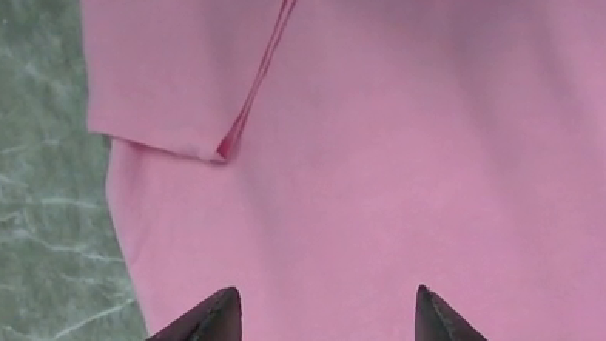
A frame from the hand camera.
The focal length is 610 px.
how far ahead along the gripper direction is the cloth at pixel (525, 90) Around 15.6 centimetres to go.
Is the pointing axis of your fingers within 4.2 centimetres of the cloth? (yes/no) No
